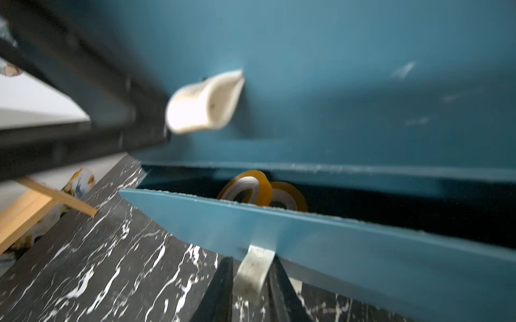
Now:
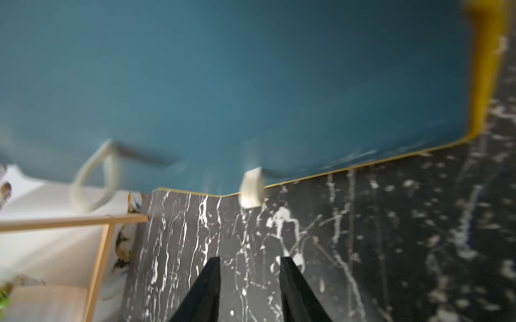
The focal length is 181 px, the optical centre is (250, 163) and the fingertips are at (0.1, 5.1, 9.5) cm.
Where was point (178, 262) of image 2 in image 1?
[136, 285]
